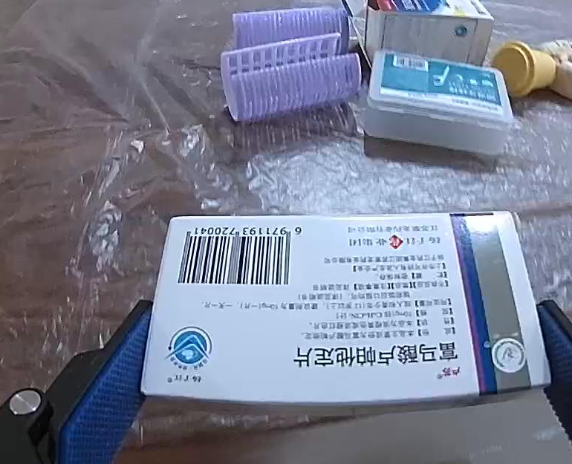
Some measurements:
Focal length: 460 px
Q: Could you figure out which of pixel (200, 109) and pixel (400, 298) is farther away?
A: pixel (200, 109)
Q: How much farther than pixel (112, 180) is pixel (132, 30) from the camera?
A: ~0.098 m
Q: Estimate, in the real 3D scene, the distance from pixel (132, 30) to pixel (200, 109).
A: ~0.131 m
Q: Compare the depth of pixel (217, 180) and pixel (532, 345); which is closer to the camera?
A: pixel (532, 345)
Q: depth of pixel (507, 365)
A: ~0.095 m
